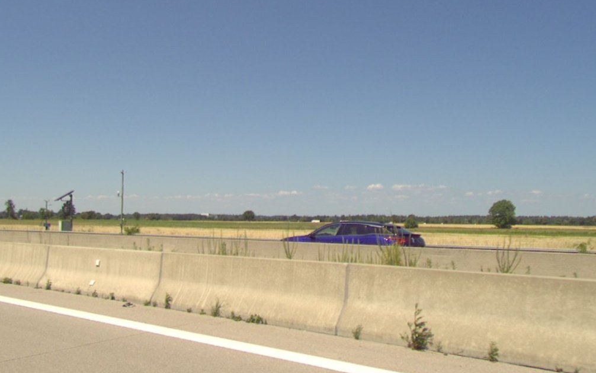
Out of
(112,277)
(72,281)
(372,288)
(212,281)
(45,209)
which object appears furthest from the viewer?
(45,209)

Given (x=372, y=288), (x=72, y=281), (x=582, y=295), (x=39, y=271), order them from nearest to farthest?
(x=582, y=295) → (x=372, y=288) → (x=72, y=281) → (x=39, y=271)

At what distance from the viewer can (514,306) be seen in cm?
599

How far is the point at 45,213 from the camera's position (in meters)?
55.6

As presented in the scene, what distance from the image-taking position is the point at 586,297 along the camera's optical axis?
18.5 feet

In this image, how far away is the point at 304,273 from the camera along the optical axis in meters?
7.61

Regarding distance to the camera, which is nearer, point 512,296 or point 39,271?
point 512,296

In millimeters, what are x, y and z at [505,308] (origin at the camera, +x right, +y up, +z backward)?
(2052, -1177, -6043)

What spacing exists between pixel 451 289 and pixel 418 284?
384mm

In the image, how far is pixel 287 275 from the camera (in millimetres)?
7727

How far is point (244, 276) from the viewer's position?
26.8 ft

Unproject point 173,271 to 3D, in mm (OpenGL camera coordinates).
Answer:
(-1955, -1290, -9069)

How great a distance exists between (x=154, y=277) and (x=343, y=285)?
3.54m

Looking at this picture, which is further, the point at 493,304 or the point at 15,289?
the point at 15,289

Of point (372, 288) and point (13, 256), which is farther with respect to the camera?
point (13, 256)

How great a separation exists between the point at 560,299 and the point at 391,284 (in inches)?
69.8

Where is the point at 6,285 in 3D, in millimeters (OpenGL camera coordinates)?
(-6029, -1982, -11713)

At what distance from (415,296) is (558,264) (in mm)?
2414

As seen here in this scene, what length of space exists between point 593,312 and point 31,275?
10053mm

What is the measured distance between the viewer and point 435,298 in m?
6.49

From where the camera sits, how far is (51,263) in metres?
11.2

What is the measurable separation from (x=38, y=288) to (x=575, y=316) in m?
9.34

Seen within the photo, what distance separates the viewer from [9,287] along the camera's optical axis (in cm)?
1116
